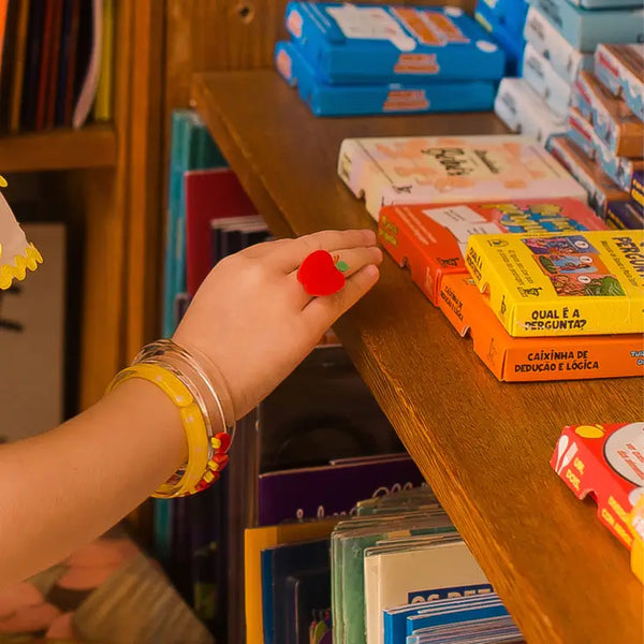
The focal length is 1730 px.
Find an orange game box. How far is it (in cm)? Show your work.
Pixel: (455, 227)
Endpoints: (384, 246), (588, 209)
Size in the image = √((588 - 384)² + (246 - 209)²) = 207 px
Physical size ≈ 8.3 cm
Distance from the camera = focal length × physical size / size in the image = 1730 × 8.3 / 207 = 69.4 cm
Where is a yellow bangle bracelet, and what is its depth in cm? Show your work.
Pixel: (187, 422)
Endpoints: (154, 365), (196, 483)
Size in the image = √((196 - 154)² + (483 - 365)²) = 125 px
Physical size ≈ 4.5 cm
Distance from the camera = focal length × physical size / size in the image = 1730 × 4.5 / 125 = 62.3 cm
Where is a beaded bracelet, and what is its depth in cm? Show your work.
Pixel: (191, 411)
Endpoints: (163, 340), (211, 482)
Size in the image = √((211 - 163)² + (482 - 340)²) = 150 px
Physical size ≈ 5.4 cm
Distance from the camera = focal length × physical size / size in the image = 1730 × 5.4 / 150 = 62.3 cm
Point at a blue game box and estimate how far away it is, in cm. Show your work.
Pixel: (378, 93)
Endpoints: (279, 72), (492, 104)
Size in the image = √((492 - 279)² + (104 - 72)²) = 215 px
Physical size ≈ 10.5 cm
Distance from the camera = focal length × physical size / size in the image = 1730 × 10.5 / 215 = 84.5 cm
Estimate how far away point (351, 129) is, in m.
0.824
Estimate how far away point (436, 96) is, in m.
0.846
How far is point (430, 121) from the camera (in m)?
0.837
